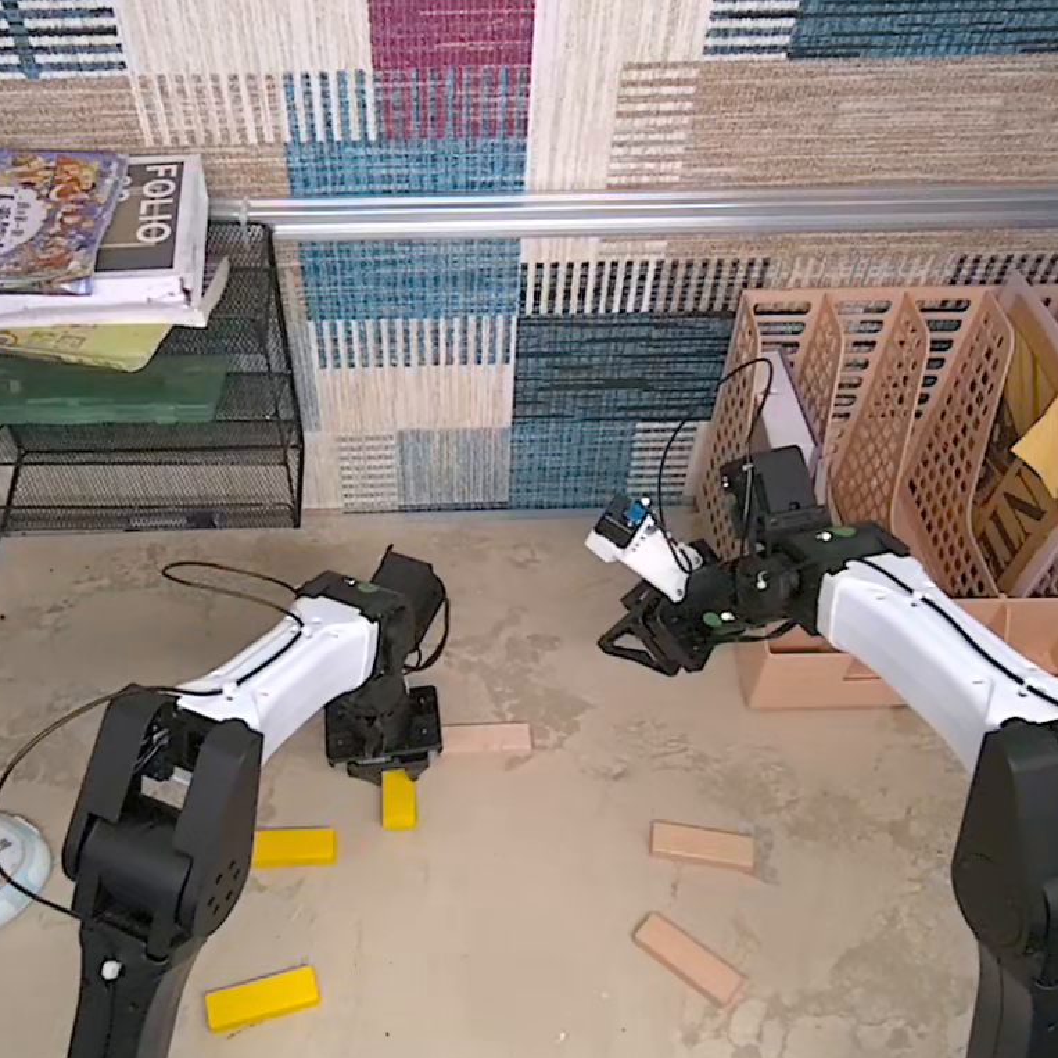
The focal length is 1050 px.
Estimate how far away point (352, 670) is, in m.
0.74
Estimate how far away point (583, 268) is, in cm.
103.2
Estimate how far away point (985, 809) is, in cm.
54.7
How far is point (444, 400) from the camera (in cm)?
116.0
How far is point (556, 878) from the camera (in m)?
0.94
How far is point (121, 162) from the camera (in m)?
0.88
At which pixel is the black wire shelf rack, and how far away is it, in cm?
(46, 429), 116.2 cm
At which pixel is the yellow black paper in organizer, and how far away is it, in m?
(1019, 494), 1.008 m
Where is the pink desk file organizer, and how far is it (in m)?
(975, 433), 1.078 m
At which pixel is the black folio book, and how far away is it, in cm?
(154, 271), 81.0 cm
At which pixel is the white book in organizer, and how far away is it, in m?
(785, 411), 1.017 m
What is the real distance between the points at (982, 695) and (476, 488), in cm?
74.4
